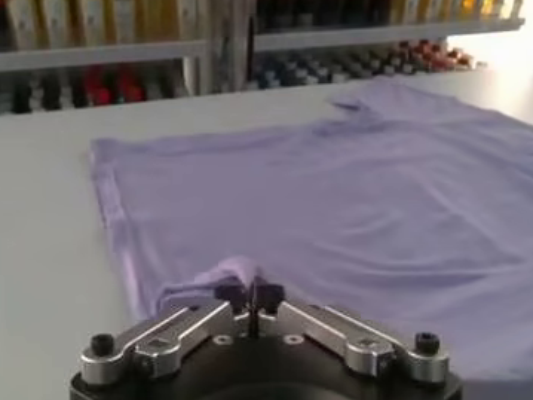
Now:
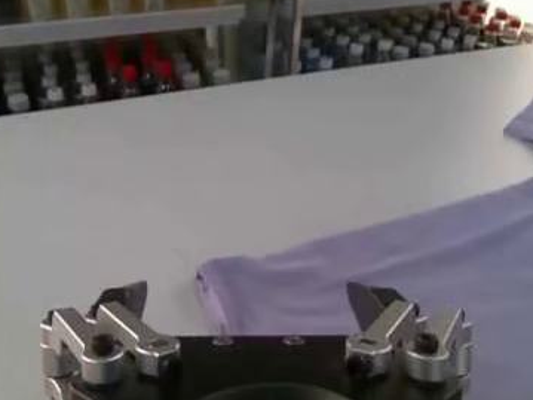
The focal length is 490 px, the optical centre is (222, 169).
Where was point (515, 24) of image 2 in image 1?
[464, 62]
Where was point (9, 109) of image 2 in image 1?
out of view
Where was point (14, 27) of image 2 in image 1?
[8, 55]
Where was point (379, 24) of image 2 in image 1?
[340, 60]
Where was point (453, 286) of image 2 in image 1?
[253, 236]
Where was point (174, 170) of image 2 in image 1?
[84, 159]
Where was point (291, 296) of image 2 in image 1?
[135, 238]
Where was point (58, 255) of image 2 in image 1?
out of view
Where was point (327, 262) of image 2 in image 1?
[170, 219]
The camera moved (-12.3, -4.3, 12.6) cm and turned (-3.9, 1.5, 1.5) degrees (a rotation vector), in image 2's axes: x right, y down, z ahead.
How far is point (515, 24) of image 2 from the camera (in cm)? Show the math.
Same point in image 1: (464, 62)
Lens distortion: small
Without the rotation = (464, 62) rotated by (3.9, -1.5, -1.5) degrees = (449, 22)
Parallax in x = 449 - 515 = -66 px
Pixels from centre = 449 - 222 = 227 px
Depth = (focal length * move right - pixels from centre * move ahead) / parallax = (490 * (-12.3) - 227 * 12.6) / (-66) = (-6027 - 2860.2) / (-66) = -8887.2 / (-66) = 134.7 cm
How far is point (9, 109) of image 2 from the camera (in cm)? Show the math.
Same point in image 1: out of view, so can't triangulate
Depth ≈ 96.9 cm
